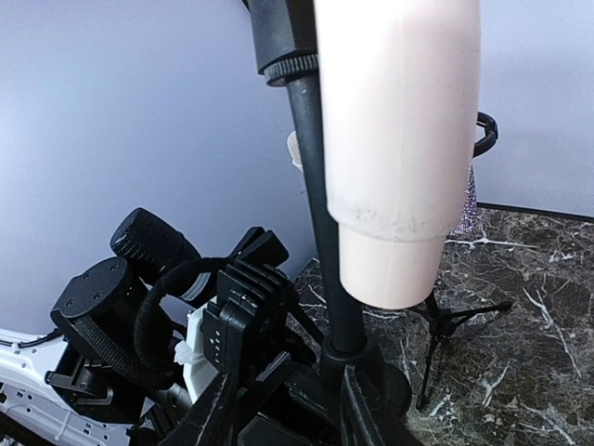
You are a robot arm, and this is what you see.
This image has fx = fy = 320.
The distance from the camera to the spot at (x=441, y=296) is 473 mm.
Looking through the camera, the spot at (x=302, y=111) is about 71 mm away.
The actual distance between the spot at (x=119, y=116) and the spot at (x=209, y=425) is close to 577 mm.
